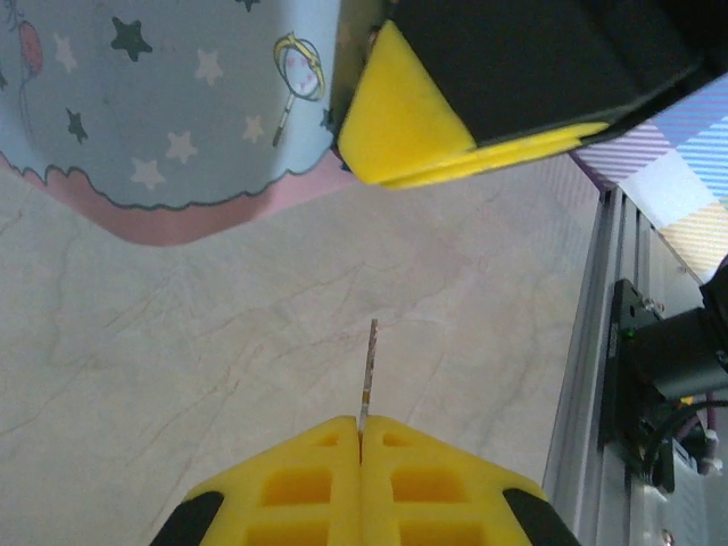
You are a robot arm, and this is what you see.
Between the aluminium rail at column 592, row 375 and the spot at column 216, row 380, what's closest to the camera? Answer in a sentence.
In the depth comparison of the aluminium rail at column 592, row 375 and the spot at column 216, row 380, the closer one is the spot at column 216, row 380.
For this photo, is the spot at column 123, row 428 or the spot at column 506, row 429 closer to the camera? Answer in a sentence.
For the spot at column 123, row 428 versus the spot at column 506, row 429, closer to the camera is the spot at column 123, row 428.
Distance from camera: which is greater, the spot at column 362, row 171 or the spot at column 507, row 427? Answer in a sentence.
From the camera's viewpoint, the farther of the spot at column 362, row 171 and the spot at column 507, row 427 is the spot at column 507, row 427.
What's the spatial distance between the aluminium rail at column 592, row 375 and the spot at column 216, row 380? Answer in a sentence.
The spot at column 216, row 380 lies at a distance from the aluminium rail at column 592, row 375 of about 28.8 centimetres.
Which of the spot at column 661, row 449 and the spot at column 35, row 206 is at the greater distance from the camera? Answer in a sentence.
Of the spot at column 661, row 449 and the spot at column 35, row 206, the more remote from the camera is the spot at column 661, row 449.
Say how far the spot at column 362, row 171 is from the spot at column 506, row 429. Answer in a sentence.
A string stretched from the spot at column 362, row 171 to the spot at column 506, row 429 would measure 20.0 centimetres.
